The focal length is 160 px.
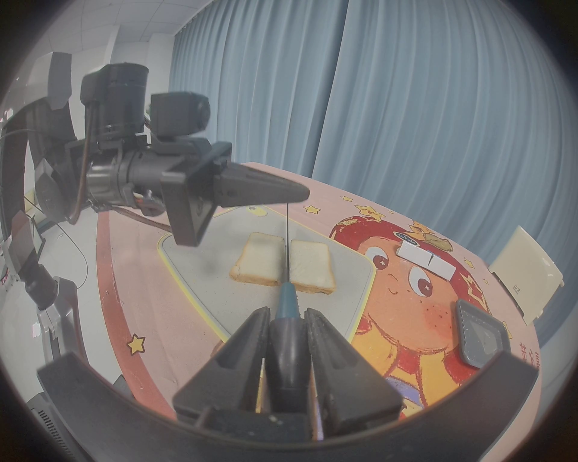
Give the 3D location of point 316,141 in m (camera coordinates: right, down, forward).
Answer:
(0.181, -0.586, 0.930)

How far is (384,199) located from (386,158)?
24.1cm

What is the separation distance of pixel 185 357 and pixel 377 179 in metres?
1.038

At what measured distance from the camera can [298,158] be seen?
1052 millimetres

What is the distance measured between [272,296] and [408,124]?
1.006 metres

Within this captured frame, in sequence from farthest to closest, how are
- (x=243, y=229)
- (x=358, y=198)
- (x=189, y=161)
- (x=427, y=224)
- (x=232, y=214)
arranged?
(x=427, y=224)
(x=358, y=198)
(x=232, y=214)
(x=243, y=229)
(x=189, y=161)

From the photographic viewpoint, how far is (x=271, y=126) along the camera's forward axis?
3.531 ft

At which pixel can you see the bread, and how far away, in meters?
[260, 259], 0.171 meters

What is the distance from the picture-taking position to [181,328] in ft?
0.350

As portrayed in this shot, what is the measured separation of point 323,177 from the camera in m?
0.996

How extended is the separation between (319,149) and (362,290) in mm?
940

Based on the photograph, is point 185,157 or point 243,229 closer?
point 185,157

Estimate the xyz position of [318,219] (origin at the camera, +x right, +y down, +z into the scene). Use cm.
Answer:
(5.7, -2.1, 29.8)

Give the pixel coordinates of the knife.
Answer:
(287, 296)

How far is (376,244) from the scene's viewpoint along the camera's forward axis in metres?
0.258

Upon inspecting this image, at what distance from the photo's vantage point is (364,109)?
0.682m

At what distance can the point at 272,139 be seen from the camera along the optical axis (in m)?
1.126

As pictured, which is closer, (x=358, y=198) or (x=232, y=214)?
(x=232, y=214)

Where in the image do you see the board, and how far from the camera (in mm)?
(198, 270), 158 mm

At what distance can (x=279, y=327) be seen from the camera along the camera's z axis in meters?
0.072
